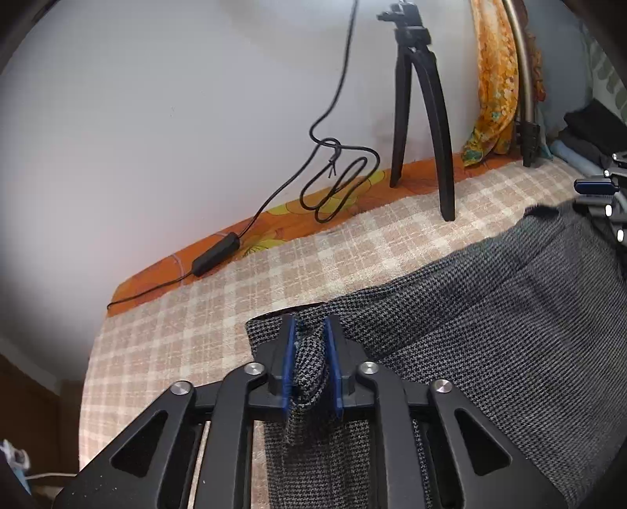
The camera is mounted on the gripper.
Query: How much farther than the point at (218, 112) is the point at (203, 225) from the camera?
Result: 0.089m
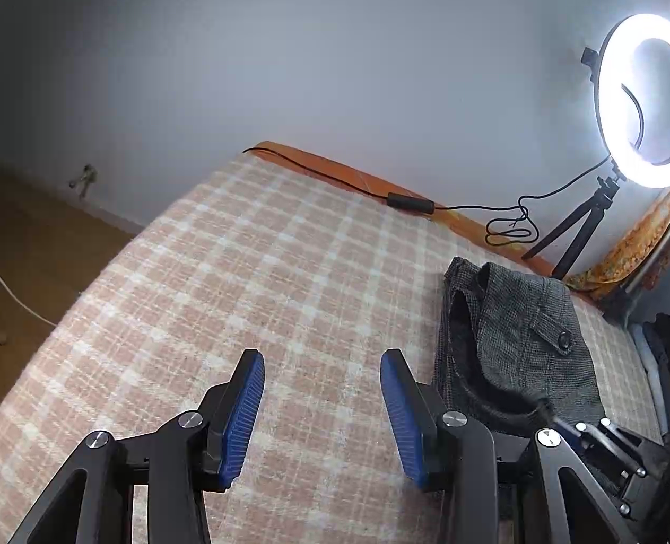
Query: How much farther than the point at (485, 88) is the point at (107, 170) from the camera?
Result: 0.246m
